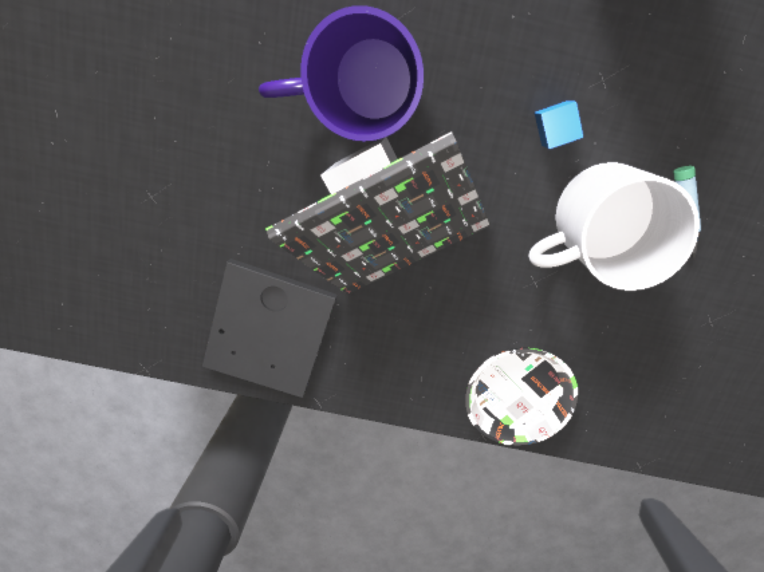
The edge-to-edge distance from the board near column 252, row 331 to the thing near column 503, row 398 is 154mm.
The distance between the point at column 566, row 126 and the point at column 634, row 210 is 110mm.
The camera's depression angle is 70°.
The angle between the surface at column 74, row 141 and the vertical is 90°.
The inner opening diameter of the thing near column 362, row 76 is 73mm.
